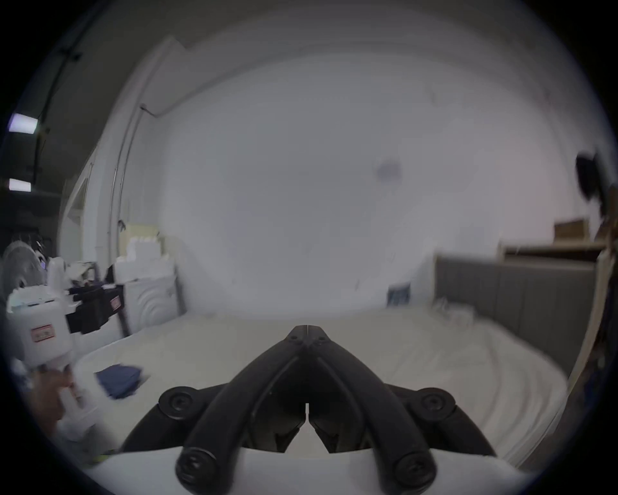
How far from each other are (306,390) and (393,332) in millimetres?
870

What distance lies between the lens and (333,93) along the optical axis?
1.278m

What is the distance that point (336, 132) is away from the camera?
1292mm

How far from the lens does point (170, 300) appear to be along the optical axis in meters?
1.252

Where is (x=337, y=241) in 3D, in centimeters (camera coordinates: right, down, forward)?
(20.3, -4.7, 130.0)

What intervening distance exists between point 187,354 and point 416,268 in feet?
5.030

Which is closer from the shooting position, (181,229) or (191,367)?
(191,367)

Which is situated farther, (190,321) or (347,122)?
(347,122)

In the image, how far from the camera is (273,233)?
1371 millimetres

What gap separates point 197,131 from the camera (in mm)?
1490

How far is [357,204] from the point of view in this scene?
1.282 metres

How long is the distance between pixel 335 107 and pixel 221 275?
1765mm

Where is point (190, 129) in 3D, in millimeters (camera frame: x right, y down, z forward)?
(-1357, -1354, 1507)

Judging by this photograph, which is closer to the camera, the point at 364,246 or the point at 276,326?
the point at 276,326

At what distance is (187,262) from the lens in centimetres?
149.2

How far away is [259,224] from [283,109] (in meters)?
1.090

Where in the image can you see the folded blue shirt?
[117, 381]

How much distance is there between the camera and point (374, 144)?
1252 millimetres
